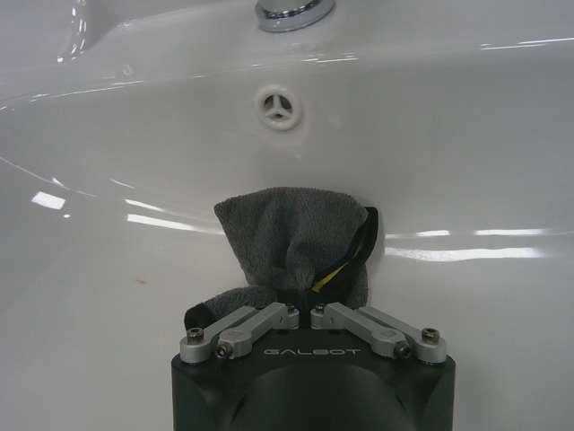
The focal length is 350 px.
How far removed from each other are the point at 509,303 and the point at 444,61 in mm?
142

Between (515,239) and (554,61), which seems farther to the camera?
(515,239)

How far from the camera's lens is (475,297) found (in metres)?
0.21

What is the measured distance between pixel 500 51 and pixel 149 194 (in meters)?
0.25

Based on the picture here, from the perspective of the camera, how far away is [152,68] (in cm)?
24.3

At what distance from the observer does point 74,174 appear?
29.0cm

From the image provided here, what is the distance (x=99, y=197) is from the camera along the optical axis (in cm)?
29.4

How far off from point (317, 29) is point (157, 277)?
0.21 metres

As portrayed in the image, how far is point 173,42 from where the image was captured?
0.844ft

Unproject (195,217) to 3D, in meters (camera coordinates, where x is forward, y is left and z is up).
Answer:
(0.283, 0.070, 0.000)

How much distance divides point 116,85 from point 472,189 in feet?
0.80

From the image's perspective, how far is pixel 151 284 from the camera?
0.28 metres

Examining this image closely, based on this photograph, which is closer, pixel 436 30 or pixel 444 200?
pixel 436 30

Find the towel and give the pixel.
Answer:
[291,243]

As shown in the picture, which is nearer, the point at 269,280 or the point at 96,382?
the point at 269,280

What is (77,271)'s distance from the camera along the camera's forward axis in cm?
29.5

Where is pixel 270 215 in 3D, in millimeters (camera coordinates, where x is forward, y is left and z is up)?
(205, 7, 2)

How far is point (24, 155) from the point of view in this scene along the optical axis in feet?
0.94
